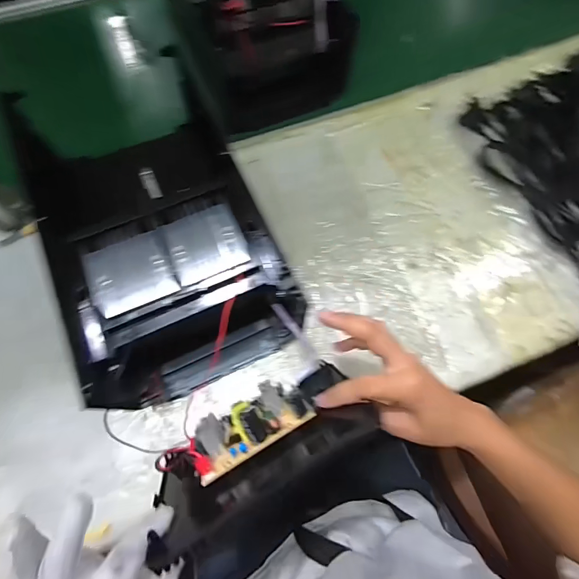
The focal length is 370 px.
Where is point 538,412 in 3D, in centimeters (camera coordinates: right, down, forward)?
(46.6, 22.8, 69.3)

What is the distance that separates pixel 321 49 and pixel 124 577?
2.026 feet

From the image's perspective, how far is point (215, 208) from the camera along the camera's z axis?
1.197 ft

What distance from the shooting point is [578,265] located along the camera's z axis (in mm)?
458

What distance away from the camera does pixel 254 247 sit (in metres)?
0.366

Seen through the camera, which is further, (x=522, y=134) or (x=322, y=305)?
(x=522, y=134)

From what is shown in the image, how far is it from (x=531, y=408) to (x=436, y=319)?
413 mm

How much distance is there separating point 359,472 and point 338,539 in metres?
0.148

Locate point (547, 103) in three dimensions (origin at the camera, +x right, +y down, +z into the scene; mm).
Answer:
(384, -278, 528)

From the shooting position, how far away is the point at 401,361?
0.316m

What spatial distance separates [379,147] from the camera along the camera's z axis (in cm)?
51.1

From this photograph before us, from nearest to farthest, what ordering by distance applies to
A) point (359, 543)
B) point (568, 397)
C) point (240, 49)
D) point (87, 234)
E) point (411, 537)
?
point (87, 234)
point (411, 537)
point (359, 543)
point (240, 49)
point (568, 397)

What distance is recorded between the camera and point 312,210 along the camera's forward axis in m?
0.485

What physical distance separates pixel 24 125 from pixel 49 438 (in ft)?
1.119

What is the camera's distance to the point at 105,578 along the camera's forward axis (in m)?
0.245

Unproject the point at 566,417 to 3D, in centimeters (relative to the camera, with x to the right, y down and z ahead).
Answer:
(50.3, 23.1, 67.2)

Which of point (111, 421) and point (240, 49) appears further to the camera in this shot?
point (240, 49)

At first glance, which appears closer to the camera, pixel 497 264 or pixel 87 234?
pixel 87 234

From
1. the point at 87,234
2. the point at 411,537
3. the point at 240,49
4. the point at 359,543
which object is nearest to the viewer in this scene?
the point at 87,234

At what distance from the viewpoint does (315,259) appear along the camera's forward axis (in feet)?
1.529

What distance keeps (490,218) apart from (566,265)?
107 mm

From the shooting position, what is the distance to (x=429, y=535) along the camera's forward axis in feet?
1.237

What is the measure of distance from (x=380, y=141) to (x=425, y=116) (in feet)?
0.281
